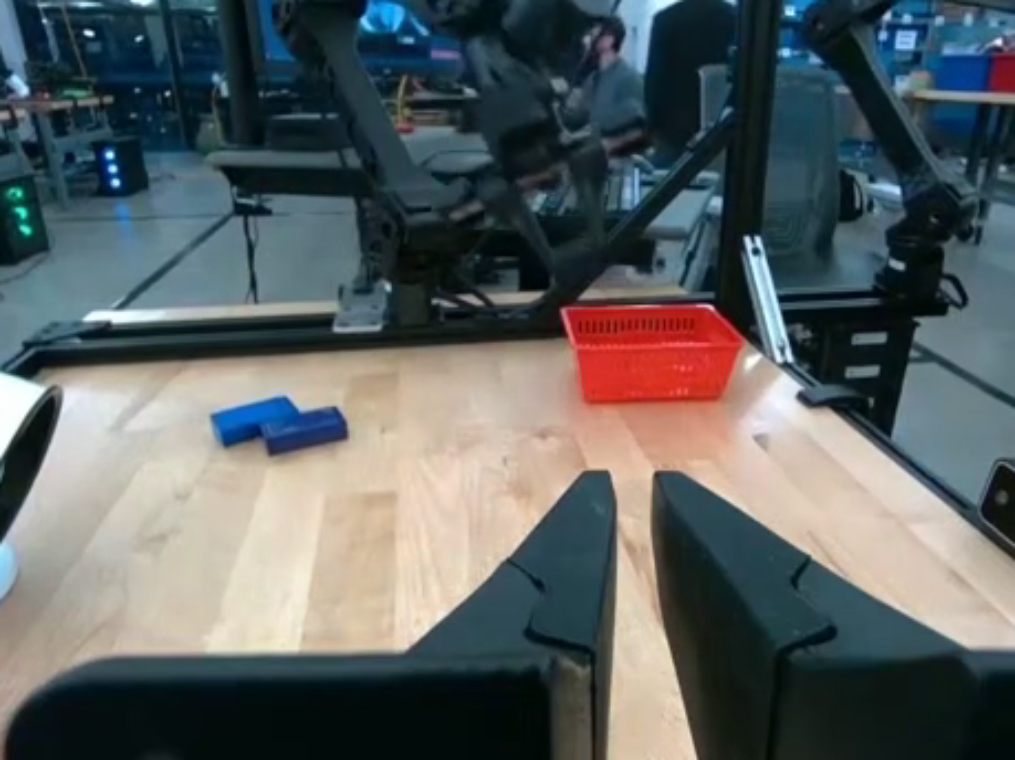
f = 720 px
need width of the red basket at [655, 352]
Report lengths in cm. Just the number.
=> 14
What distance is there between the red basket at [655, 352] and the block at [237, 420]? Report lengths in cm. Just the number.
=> 34
